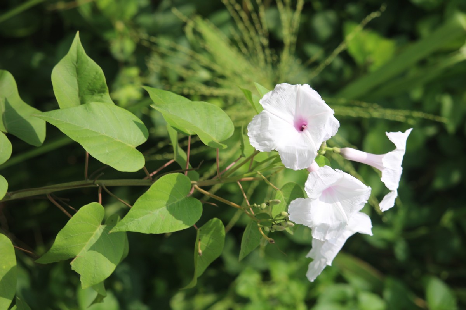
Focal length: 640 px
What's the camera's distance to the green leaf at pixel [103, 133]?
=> Depth: 496mm.
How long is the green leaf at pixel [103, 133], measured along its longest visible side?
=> Best guess, 85mm.
